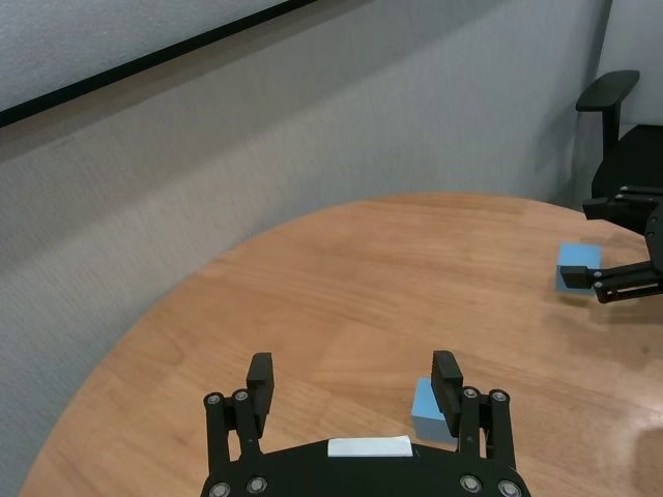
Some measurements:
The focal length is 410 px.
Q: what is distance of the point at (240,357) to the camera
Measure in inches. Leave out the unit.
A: 15.4
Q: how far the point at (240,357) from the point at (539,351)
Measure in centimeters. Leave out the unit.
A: 26.0
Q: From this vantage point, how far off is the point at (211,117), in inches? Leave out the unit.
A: 19.0
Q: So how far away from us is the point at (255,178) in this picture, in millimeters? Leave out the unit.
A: 549
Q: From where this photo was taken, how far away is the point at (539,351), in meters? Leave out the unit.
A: 0.311
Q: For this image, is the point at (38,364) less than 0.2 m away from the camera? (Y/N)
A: N
